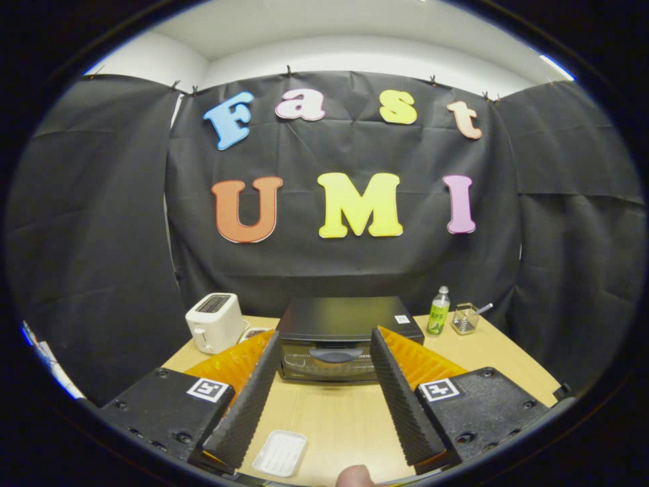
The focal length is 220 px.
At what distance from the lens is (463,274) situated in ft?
2.89

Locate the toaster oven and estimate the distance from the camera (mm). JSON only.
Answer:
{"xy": [340, 337], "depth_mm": 406}

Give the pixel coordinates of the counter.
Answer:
[335,420]

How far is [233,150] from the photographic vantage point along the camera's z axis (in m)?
0.85

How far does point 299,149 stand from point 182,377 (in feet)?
3.15

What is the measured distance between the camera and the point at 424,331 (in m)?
0.65

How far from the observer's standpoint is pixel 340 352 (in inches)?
14.92

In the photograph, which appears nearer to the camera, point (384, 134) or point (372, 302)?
point (372, 302)

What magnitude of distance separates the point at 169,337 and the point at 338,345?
2.671ft

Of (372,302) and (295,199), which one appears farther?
(295,199)

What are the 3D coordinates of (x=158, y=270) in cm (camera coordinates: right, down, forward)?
(-71.7, 13.1, 72.6)

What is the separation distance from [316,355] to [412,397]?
0.36m

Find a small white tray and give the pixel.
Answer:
(280,452)

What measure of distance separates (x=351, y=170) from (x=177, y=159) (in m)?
0.82

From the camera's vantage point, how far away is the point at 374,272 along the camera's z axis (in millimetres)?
878

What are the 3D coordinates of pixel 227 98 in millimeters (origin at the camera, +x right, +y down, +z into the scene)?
(-522, -889, 807)

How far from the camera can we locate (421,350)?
0.10 metres

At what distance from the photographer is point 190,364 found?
444 mm

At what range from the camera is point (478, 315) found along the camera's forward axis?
0.59 metres
